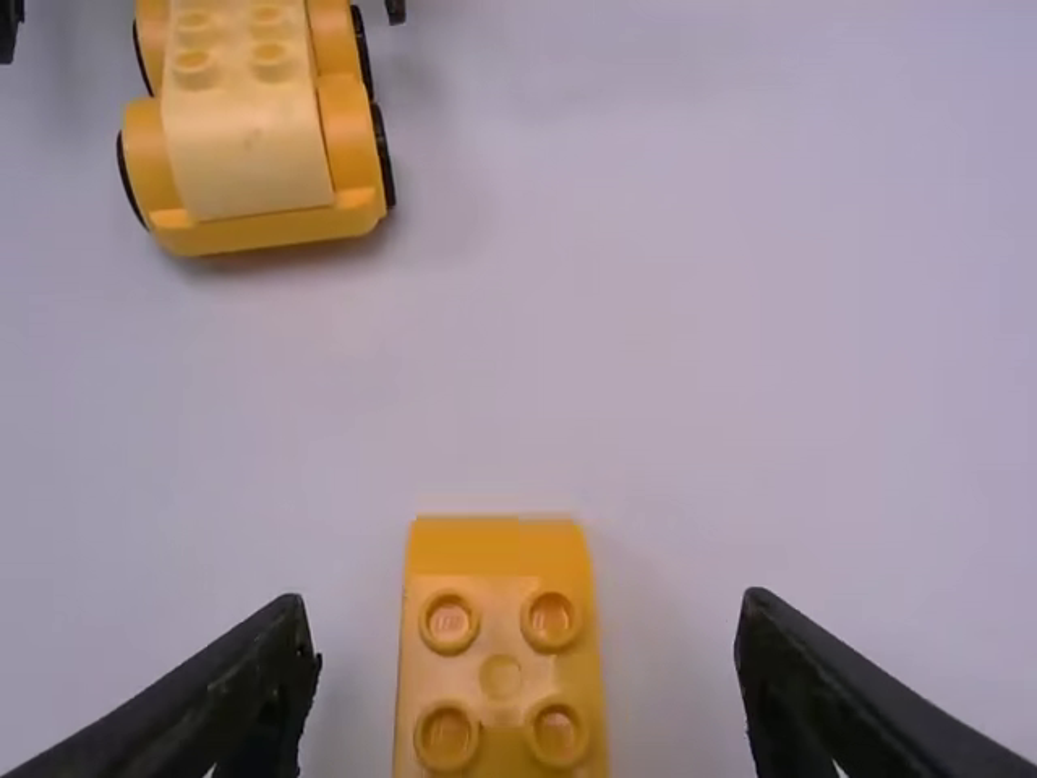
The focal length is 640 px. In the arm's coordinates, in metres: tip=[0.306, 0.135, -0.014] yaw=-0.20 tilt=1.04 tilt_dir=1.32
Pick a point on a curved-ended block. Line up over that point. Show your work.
Curved-ended block: pixel (499, 650)
Spot straight below the gripper: (523, 633)
Offset right in the image ≈ -0.004 m
Offset up in the image ≈ -0.002 m
Image right, in the arm's axes = (cos(yaw), sin(yaw)) = (cos(-0.20), sin(-0.20)) = (0.980, -0.199)
Image up, in the arm's axes = (-sin(yaw), cos(yaw)) = (0.199, 0.980)
Move = offset right * image right + offset up * image up = -0.004 * (0.980, -0.199) + (-0.002) * (0.199, 0.980) = (-0.004, -0.001) m
Goal = tip + move = (0.306, 0.135) + (-0.004, -0.001) = (0.302, 0.134) m
Distance to move = sqrt((-0.004)^2 + (-0.001)^2) = 0.004 m
Lined up already (within 0.02 m)? 0.004 < 0.02, so yes
